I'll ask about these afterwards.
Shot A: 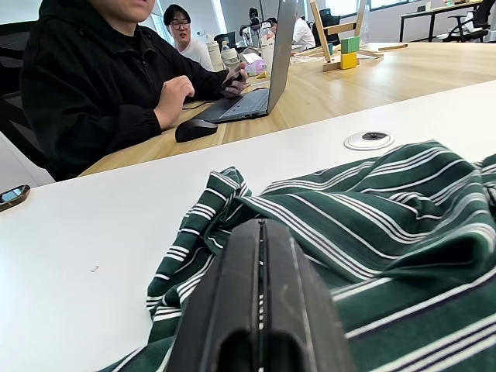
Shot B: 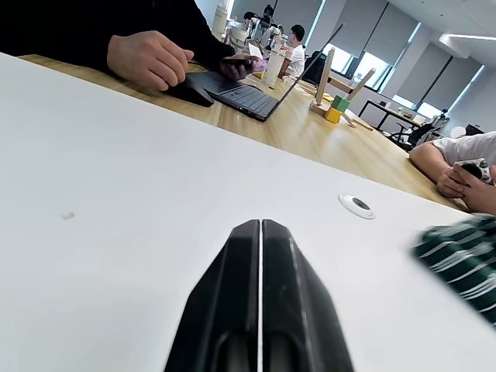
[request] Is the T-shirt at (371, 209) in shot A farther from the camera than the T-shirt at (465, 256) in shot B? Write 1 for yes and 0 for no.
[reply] 0
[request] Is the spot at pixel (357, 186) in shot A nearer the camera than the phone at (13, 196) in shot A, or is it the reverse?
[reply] the spot at pixel (357, 186) in shot A
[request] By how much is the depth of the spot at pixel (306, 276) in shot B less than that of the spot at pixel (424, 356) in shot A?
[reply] 3.7cm
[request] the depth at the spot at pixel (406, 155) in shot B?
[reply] ~89.8cm
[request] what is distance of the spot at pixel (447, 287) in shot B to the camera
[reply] ~25.1cm
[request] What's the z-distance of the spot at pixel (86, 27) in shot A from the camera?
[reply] ~57.8cm
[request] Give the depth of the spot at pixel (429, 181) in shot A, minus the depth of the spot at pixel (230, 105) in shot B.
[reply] -34.0cm
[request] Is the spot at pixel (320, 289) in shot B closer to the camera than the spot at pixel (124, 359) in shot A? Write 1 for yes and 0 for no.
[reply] 1
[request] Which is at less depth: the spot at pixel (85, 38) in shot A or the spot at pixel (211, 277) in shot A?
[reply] the spot at pixel (211, 277) in shot A
